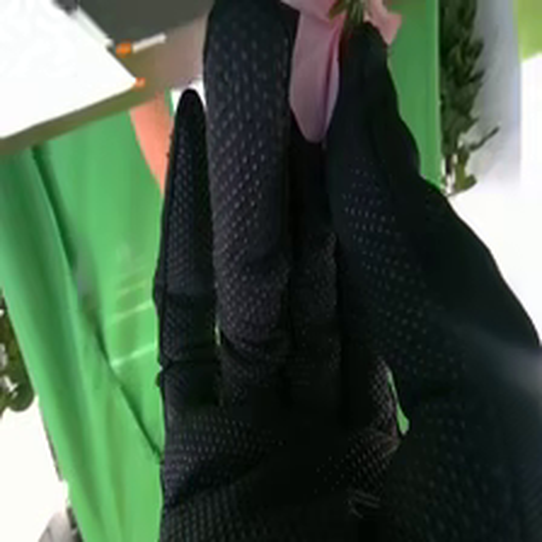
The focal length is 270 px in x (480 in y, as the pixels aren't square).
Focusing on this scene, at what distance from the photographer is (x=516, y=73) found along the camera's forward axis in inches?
89.22

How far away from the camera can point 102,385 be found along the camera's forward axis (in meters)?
1.165

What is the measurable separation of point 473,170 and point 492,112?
0.396 metres

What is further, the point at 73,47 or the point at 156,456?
the point at 156,456

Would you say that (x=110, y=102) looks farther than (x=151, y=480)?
No

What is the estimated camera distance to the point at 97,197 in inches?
42.57

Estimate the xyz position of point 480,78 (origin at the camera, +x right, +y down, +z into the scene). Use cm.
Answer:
(189.2, -98.1, 248.1)

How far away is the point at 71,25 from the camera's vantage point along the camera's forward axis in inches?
5.81

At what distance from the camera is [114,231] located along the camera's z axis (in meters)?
1.109

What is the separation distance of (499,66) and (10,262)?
11.039 feet

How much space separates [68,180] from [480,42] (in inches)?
122.19

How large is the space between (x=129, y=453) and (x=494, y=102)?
10.522 feet

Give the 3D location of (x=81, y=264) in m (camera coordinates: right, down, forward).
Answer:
(-0.790, -0.009, 1.112)

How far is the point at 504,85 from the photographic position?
7.726 feet

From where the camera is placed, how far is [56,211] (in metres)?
1.098

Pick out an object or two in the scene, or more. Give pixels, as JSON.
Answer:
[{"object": "soft pink fabric-looking flower", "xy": [318, 73]}]

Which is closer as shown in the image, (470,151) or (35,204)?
(35,204)

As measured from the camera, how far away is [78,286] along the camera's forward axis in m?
1.123
